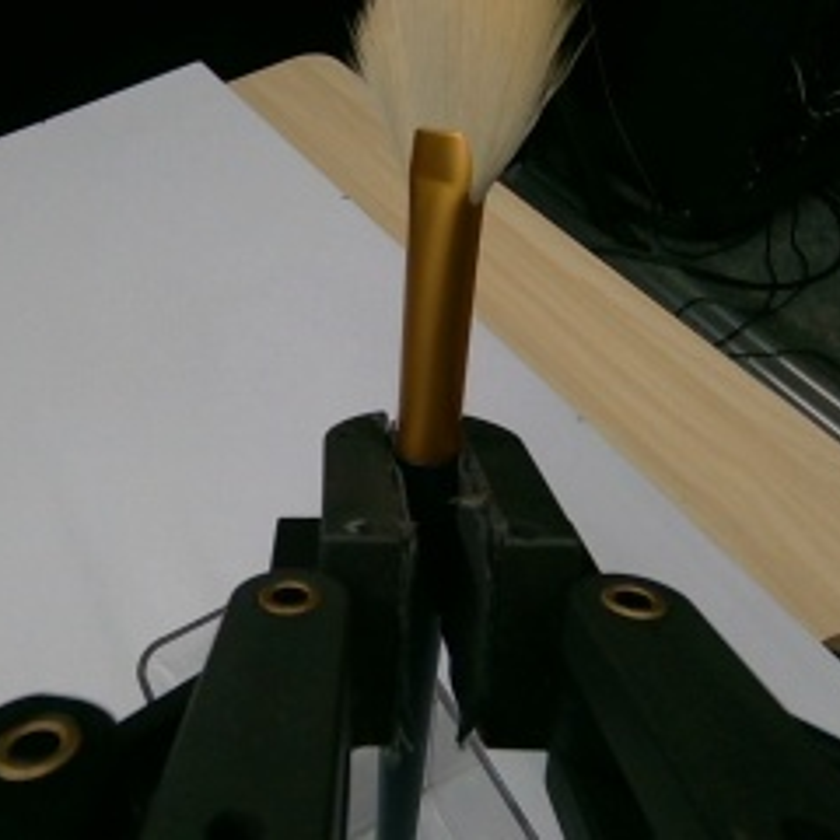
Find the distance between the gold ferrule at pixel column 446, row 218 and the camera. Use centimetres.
Depth: 8.1 cm.
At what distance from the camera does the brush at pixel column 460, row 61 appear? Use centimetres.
About 7.5 cm from the camera.
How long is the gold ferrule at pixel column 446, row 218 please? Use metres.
About 0.038 m, I think.
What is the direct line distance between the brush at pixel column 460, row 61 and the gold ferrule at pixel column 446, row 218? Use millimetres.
Roughly 15 mm.
